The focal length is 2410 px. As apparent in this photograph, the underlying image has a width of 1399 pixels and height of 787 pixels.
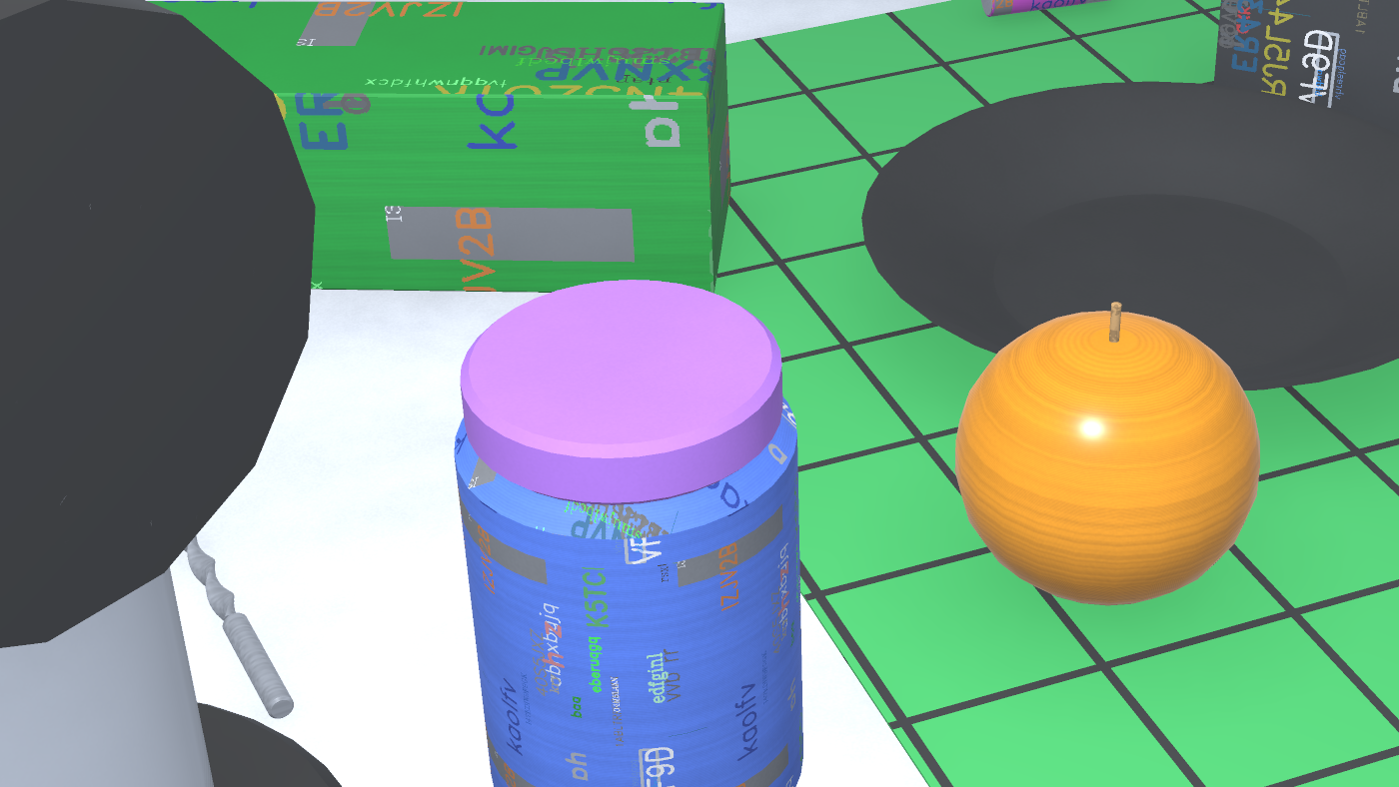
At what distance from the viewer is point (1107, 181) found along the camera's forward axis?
31.09 inches

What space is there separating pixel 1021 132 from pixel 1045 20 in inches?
5.07

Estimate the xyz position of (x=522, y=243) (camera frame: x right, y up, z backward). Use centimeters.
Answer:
(-5.5, 4.7, -74.7)

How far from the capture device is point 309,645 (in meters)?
0.62

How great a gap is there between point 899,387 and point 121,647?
31.9 cm

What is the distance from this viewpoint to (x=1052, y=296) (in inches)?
28.98

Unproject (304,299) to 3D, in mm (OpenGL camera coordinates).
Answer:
(-68, 16, -413)

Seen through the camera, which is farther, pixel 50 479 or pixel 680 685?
pixel 680 685

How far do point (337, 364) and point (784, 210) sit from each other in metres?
0.16

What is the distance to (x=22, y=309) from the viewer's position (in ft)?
1.21

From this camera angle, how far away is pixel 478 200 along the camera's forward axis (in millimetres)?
740

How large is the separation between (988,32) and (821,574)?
0.34m

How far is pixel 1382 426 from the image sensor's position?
67.9cm

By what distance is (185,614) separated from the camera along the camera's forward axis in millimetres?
630

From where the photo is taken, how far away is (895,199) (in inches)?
29.72

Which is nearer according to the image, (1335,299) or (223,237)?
(223,237)

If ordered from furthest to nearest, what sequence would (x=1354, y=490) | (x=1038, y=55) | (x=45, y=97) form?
(x=1038, y=55)
(x=1354, y=490)
(x=45, y=97)

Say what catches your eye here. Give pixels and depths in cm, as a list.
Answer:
- box (497,137): 72.7 cm
